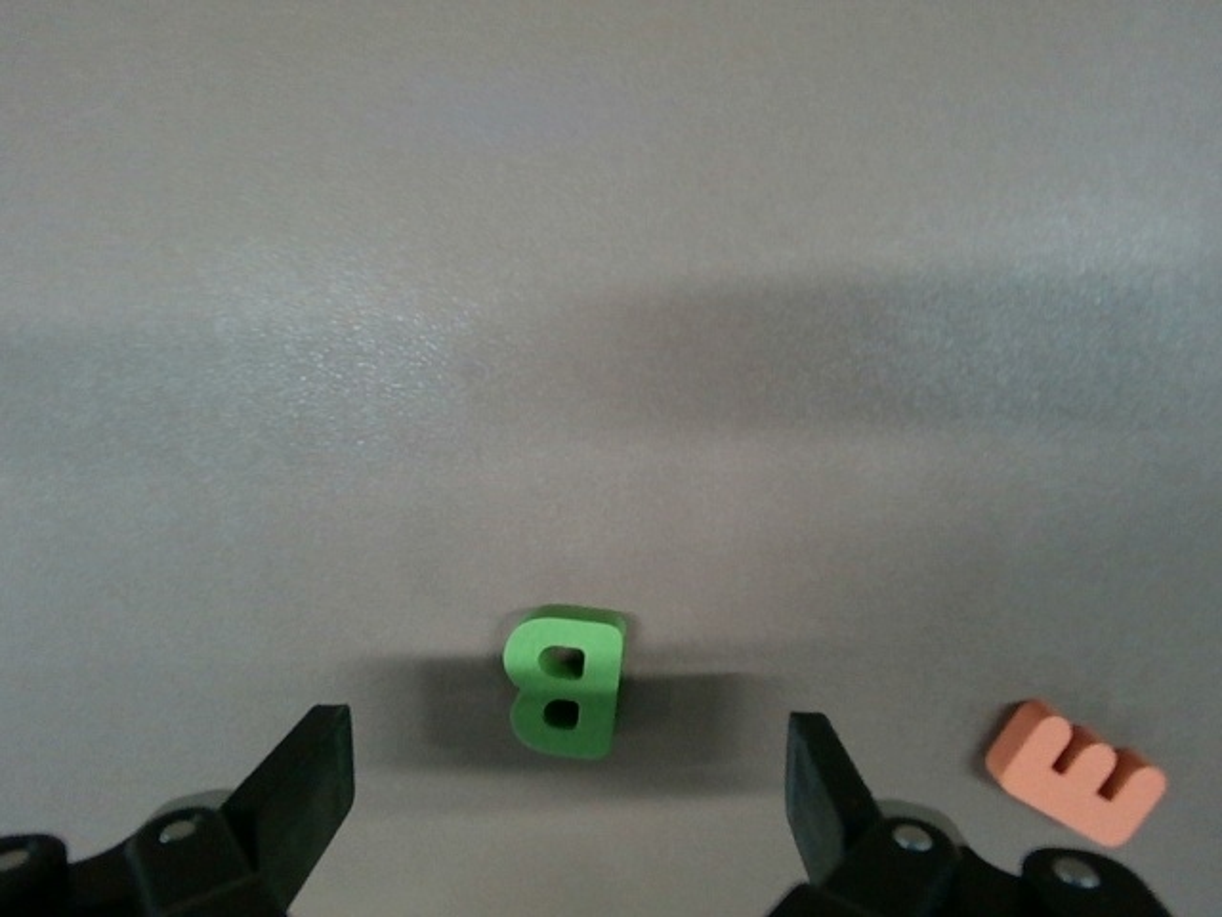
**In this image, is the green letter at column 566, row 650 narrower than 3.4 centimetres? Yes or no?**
yes

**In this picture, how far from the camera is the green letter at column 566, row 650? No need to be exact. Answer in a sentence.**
In camera coordinates, the green letter at column 566, row 650 has a depth of 17 centimetres.

